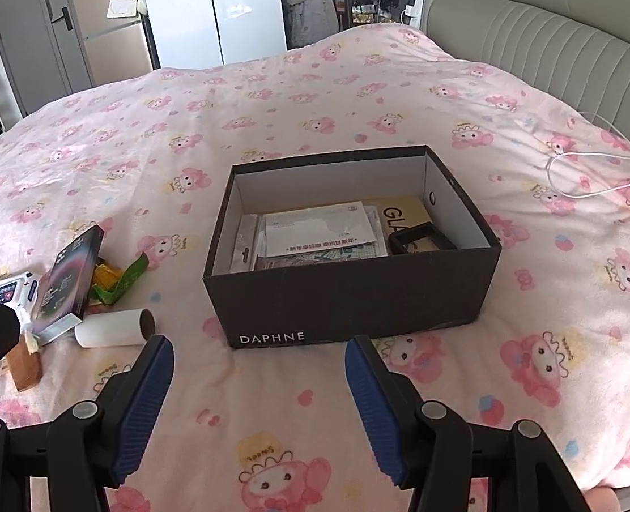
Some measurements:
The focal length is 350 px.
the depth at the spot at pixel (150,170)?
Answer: 65.2 centimetres
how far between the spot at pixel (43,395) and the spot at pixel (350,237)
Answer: 42.5 centimetres
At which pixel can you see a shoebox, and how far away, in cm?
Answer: (353,293), 33.7 centimetres
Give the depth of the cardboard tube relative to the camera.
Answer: 35.0 centimetres
